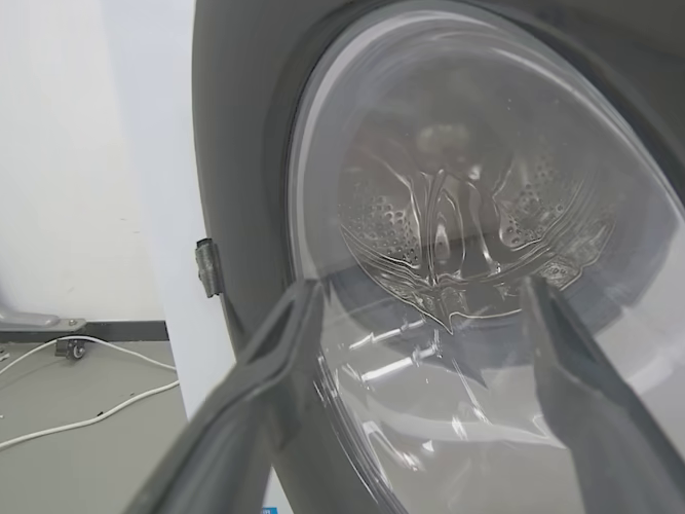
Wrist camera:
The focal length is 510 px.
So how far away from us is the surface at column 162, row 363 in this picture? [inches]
~44.9 in.

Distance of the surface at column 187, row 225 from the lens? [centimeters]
~44.5 cm.

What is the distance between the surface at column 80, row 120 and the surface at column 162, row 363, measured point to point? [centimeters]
~50.6 cm.

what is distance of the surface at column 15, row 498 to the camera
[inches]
~32.9 in.

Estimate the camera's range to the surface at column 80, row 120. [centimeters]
~105.8 cm.

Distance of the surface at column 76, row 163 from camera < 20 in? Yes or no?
No.

